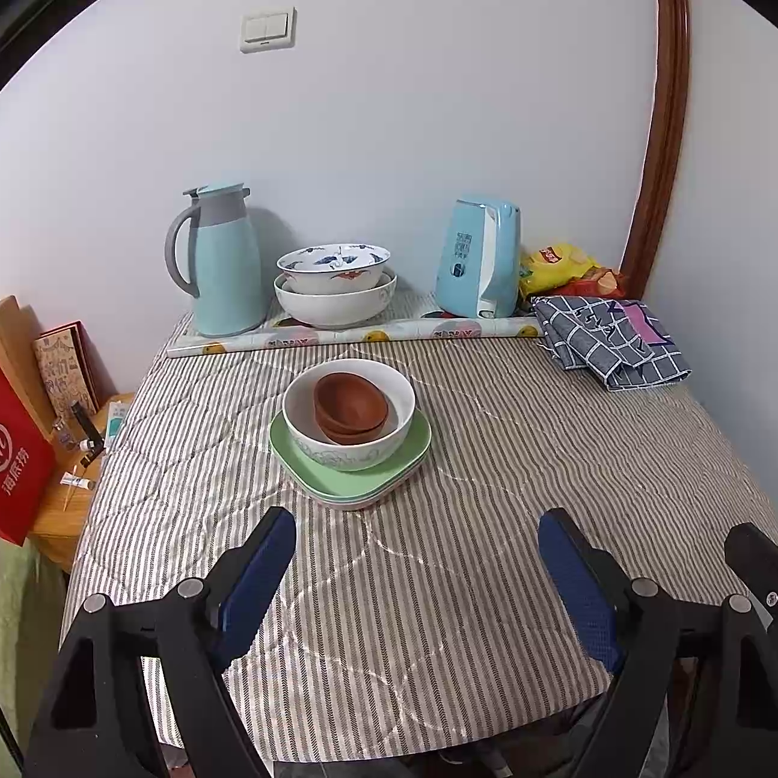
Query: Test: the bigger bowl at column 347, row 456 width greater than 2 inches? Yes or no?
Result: Yes.
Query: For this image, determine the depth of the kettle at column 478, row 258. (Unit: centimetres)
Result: About 53.7 centimetres.
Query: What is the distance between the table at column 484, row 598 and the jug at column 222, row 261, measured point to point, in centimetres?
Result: About 54.1 centimetres.
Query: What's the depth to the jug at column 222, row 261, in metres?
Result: About 0.458 metres.
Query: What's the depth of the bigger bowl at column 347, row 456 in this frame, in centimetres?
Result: About 30.1 centimetres.
